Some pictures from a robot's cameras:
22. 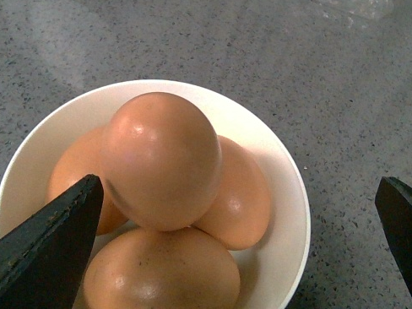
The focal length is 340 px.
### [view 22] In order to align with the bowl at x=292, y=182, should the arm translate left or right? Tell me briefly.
Right, no doubt.

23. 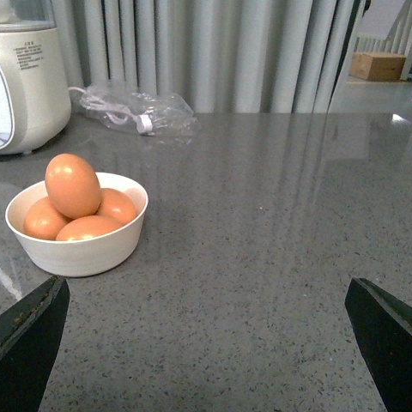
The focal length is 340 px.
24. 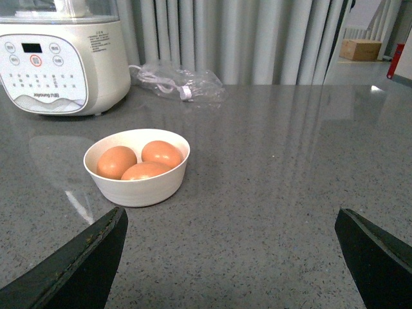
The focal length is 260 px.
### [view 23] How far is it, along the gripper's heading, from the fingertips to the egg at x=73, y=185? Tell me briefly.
16.6 cm more.

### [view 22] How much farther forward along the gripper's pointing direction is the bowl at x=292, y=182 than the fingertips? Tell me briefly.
Roughly 3.5 cm.

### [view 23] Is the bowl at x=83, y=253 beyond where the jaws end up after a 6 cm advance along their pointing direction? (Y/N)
Y

